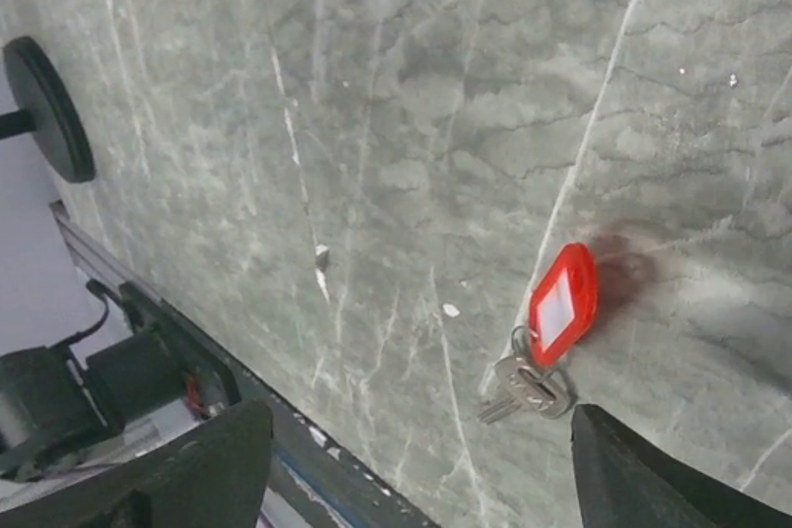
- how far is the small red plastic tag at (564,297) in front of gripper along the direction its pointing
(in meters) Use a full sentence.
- Counting only the direction the gripper points, the small red plastic tag at (564,297) is ahead of the jaw tips by 0.031 meters.
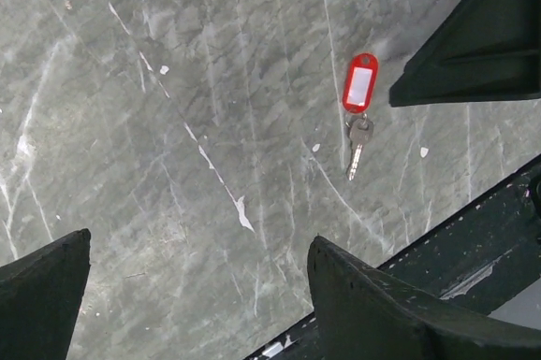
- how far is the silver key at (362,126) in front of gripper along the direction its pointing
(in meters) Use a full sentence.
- Counting only the direction the gripper points, the silver key at (362,126) is ahead of the jaw tips by 0.189 meters.
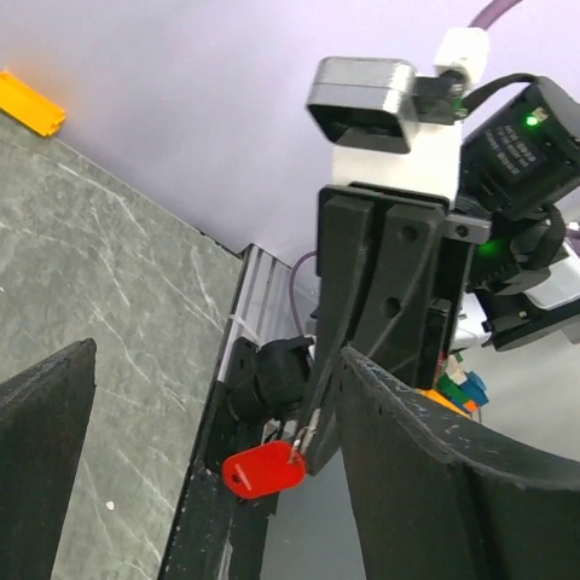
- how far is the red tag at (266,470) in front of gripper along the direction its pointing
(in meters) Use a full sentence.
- Counting only the direction the gripper points, the red tag at (266,470) is ahead of the jaw tips by 0.007 meters.
